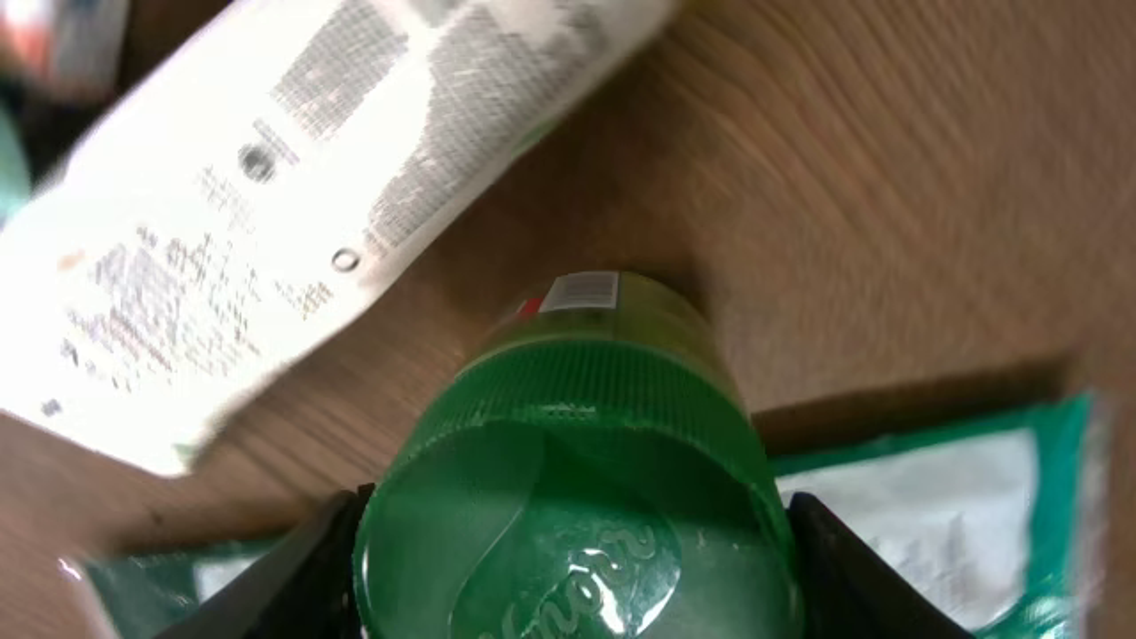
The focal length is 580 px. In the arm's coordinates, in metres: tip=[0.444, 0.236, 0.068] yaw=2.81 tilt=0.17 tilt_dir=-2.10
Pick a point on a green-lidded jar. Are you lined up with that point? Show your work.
Green-lidded jar: pixel (574, 517)
Spot straight below the gripper: (561, 529)
Offset right in the image ≈ 0.001 m
Offset up in the image ≈ 0.013 m
Image right, in the arm's axes = (cos(yaw), sin(yaw)) = (cos(2.81), sin(2.81)) = (-0.946, 0.326)
Image up, in the arm's axes = (-sin(yaw), cos(yaw)) = (-0.326, -0.946)
Move = offset right × image right + offset up × image up = 0.001 × (-0.946, 0.326) + 0.013 × (-0.326, -0.946) = (-0.005, -0.012) m
New position = tip + move = (0.444, 0.236) + (-0.005, -0.012) = (0.439, 0.224) m
Length of the move = √((-0.005)² + (-0.012)²) = 0.013 m
Lined up (within 0.02 m)? 0.013 < 0.02, so yes
